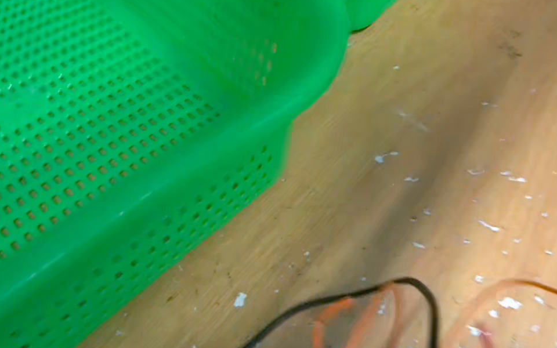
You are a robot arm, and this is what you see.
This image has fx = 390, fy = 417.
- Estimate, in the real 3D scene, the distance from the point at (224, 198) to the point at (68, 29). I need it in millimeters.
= 208
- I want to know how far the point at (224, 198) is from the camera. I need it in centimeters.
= 20.2
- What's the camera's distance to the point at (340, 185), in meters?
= 0.241
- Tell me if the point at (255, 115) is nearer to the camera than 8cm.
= no
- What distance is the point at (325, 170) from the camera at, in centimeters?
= 24.9
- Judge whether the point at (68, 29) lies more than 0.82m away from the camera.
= no
